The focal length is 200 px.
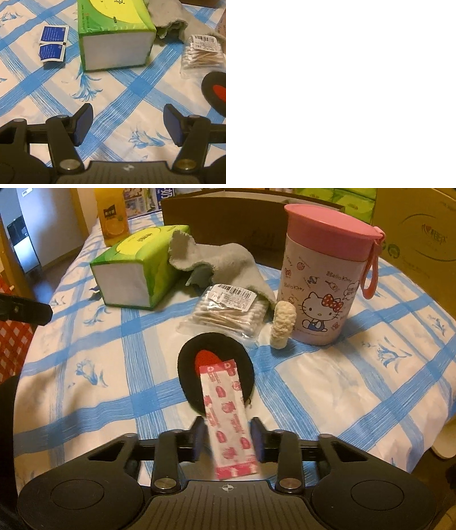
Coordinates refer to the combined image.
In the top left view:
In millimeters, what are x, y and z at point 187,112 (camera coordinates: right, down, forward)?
(104, 31, 264)

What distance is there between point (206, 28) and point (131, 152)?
259mm

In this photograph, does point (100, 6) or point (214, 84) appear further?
point (214, 84)

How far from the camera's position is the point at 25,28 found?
339mm

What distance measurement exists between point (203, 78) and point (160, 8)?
14.7 cm

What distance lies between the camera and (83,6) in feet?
0.817

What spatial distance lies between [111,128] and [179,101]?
0.341 feet

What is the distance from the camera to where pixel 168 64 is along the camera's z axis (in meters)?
0.305

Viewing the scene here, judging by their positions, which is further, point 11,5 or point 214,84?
point 11,5

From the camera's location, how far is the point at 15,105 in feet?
0.856

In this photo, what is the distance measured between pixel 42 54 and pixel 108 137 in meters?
0.163

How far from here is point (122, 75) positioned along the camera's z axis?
292 millimetres

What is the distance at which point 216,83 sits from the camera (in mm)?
277

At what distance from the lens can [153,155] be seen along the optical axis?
233mm

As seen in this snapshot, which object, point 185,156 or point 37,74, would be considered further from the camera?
point 37,74

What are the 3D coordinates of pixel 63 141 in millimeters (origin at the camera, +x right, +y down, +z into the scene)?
(-21, 22, 82)

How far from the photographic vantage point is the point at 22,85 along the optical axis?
27.8 cm

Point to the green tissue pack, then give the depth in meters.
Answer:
[114,18], 0.237 meters

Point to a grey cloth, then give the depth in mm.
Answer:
[166,10], 311 mm
